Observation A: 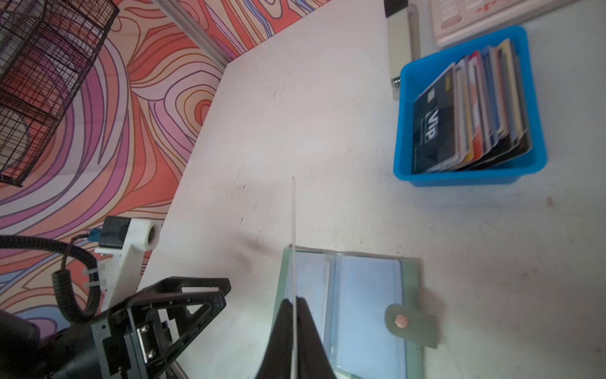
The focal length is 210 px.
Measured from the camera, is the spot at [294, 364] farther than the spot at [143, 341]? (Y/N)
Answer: N
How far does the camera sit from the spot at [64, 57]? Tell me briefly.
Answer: Depth: 45 centimetres.
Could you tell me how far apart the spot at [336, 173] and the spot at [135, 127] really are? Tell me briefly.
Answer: About 57 centimetres, straight-line.
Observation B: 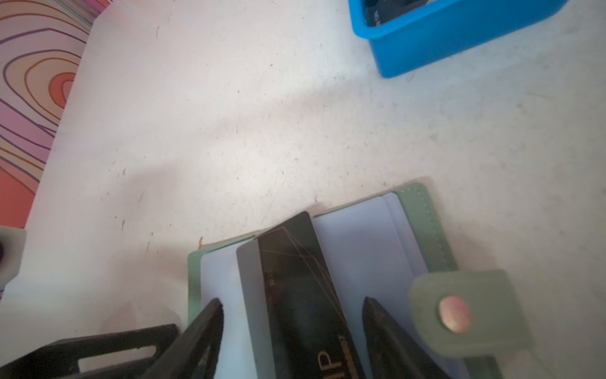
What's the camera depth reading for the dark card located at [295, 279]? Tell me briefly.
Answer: 11 centimetres from the camera.
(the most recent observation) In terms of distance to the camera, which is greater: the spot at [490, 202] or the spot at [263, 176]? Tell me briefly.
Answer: The farther one is the spot at [263, 176].
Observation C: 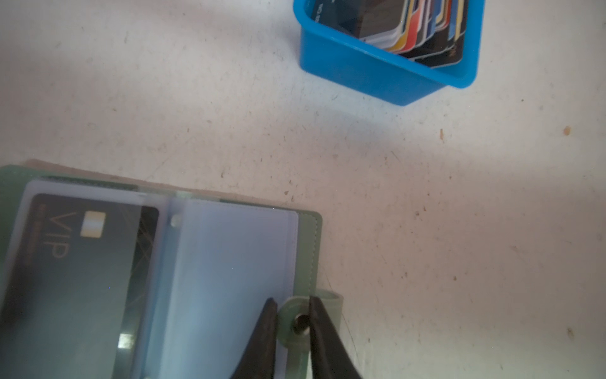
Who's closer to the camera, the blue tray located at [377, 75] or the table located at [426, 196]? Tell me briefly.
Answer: The blue tray is closer to the camera.
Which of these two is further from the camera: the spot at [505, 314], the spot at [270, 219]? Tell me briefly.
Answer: The spot at [505, 314] is further away.
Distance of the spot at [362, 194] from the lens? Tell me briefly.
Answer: The depth is 13 centimetres.
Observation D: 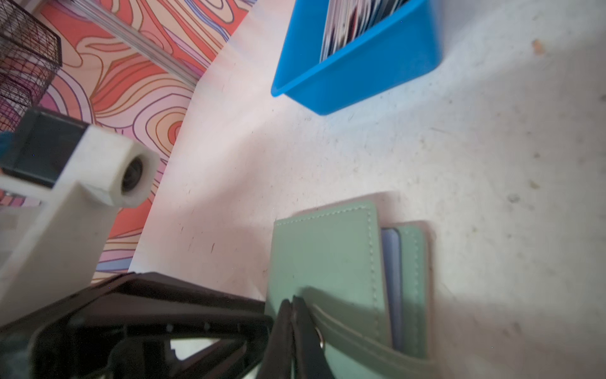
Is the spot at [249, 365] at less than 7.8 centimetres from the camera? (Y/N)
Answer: N
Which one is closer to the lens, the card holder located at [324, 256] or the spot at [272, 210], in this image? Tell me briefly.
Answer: The card holder located at [324, 256] is closer to the camera.
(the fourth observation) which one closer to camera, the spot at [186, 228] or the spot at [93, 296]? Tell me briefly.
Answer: the spot at [93, 296]
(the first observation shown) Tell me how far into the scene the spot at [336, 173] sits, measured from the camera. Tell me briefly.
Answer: About 29 centimetres from the camera.
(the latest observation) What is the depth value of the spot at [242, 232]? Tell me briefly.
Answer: Somewhere near 19 centimetres.
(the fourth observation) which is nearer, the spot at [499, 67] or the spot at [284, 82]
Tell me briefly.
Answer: Closer: the spot at [499, 67]
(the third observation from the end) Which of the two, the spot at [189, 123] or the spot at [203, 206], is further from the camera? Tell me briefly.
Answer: The spot at [189, 123], by depth.
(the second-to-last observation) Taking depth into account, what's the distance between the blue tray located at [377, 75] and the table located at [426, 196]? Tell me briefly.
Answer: My estimate is 8 centimetres.
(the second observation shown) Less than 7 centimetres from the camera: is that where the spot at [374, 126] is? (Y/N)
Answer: N
